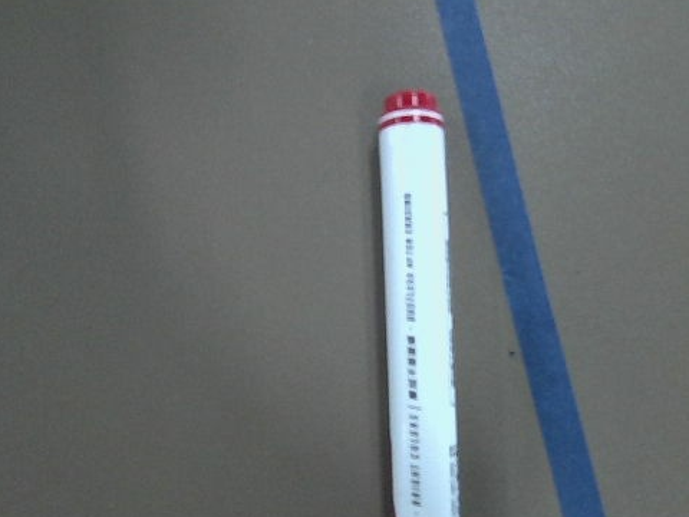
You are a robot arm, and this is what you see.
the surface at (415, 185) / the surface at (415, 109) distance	1.8cm
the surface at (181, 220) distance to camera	16.7cm
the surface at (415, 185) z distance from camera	14.9cm
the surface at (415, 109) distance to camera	15.2cm
